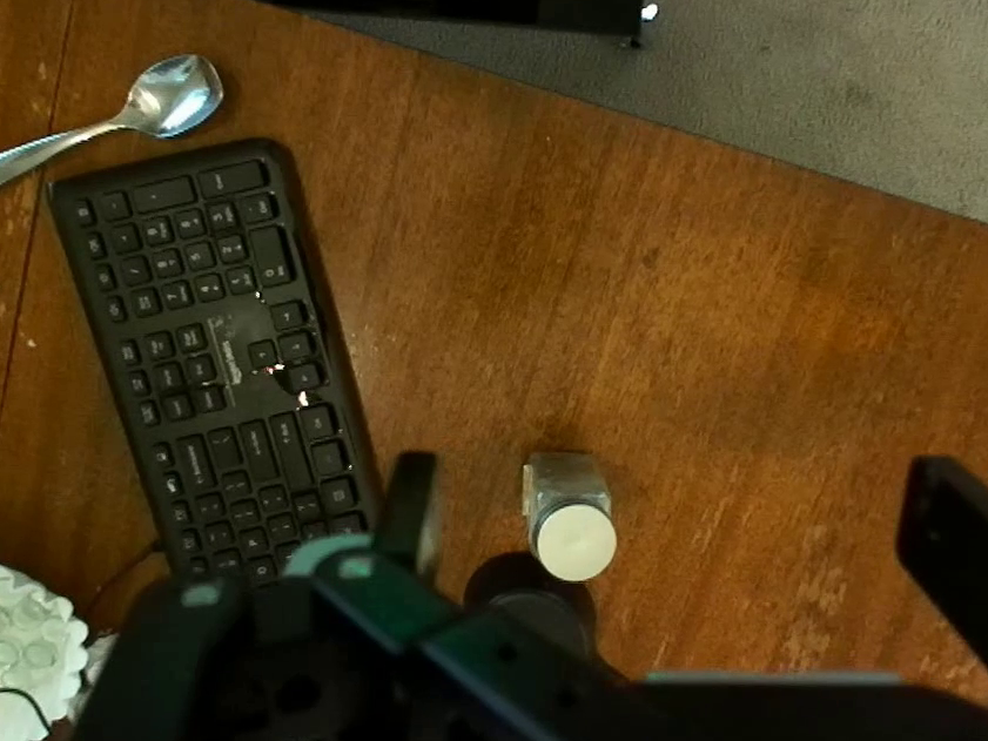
The real-world width of the lid near column 575, row 543 is close to 4.3 centimeters.
The lid near column 575, row 543 appears at a camera distance of 45.0 centimeters.
